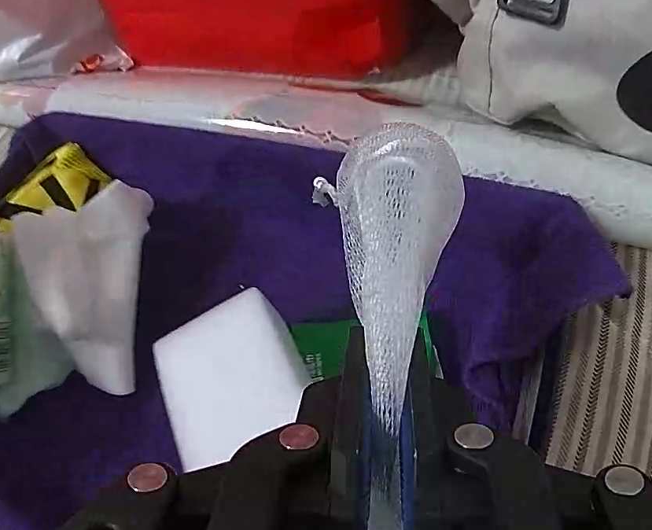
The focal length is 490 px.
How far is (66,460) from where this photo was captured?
0.19m

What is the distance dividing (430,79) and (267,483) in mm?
276

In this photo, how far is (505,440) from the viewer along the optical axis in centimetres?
7.6

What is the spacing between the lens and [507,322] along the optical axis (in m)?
0.18

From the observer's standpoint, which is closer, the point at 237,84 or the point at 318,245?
the point at 318,245

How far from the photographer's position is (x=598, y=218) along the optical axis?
0.610ft

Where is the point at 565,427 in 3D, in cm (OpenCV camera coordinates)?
(9.4, 6.8, 17.0)

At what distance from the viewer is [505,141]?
201 millimetres

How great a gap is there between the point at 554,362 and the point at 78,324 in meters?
0.19

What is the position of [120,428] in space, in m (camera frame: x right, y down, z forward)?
(-0.092, 0.073, 0.192)

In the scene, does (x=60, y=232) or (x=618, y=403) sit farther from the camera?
(x=60, y=232)

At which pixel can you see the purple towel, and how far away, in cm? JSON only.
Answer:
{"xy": [251, 186], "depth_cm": 23.5}

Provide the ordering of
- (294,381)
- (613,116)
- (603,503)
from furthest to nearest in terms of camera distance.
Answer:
(613,116), (294,381), (603,503)

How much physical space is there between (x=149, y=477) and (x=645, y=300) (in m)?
0.21

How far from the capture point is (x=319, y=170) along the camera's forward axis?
0.714 ft

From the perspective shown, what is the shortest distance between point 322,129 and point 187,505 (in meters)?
0.18

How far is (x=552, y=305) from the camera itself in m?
0.16

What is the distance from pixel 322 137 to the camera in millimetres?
221
